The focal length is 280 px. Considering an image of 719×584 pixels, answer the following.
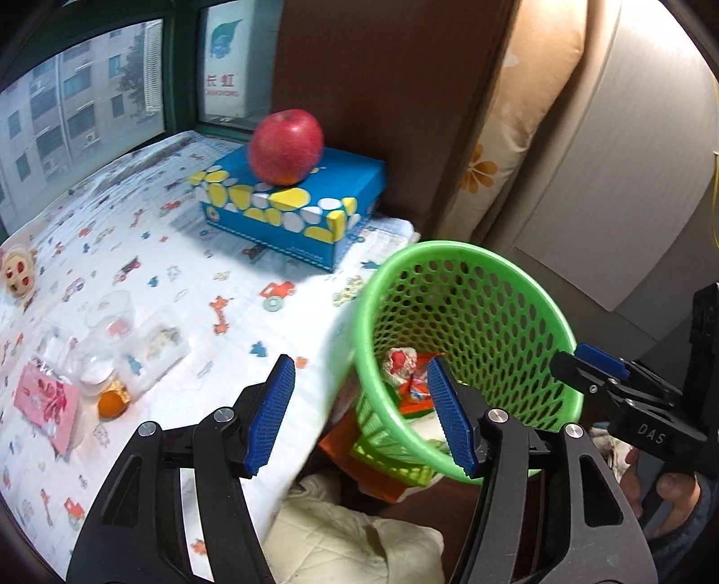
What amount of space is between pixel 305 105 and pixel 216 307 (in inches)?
12.27

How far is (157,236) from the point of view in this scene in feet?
1.086

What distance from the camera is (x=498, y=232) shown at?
740 mm

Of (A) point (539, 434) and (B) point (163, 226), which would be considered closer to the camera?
(A) point (539, 434)

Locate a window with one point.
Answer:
(81, 103)

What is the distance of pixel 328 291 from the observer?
1.018ft

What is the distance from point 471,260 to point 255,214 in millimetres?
267

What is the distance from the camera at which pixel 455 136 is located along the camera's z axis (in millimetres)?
296

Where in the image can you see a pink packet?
(45, 404)

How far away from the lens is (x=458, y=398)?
0.278ft

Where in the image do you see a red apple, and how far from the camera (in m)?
[286,147], 0.246 m

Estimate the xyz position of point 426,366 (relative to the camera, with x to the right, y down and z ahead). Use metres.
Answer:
(0.106, 0.125, 0.437)

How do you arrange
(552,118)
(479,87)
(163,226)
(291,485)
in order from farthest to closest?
(552,118), (163,226), (479,87), (291,485)

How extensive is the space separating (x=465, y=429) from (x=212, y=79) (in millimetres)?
1170

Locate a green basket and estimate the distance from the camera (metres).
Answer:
[454, 252], 0.322 metres

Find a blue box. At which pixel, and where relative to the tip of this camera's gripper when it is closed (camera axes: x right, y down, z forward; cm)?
(292, 207), offset (-7.0, -11.9, 13.5)

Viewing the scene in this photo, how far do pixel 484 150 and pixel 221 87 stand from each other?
904mm

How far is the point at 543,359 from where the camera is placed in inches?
11.48

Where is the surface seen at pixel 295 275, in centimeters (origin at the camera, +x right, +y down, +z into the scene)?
(-7.7, -1.7, 31.7)

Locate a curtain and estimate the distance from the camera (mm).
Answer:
[517, 135], 477 mm

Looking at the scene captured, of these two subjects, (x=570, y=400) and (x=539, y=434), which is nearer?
(x=539, y=434)

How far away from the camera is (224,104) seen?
75.0 centimetres

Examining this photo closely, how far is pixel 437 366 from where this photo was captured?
0.109 metres
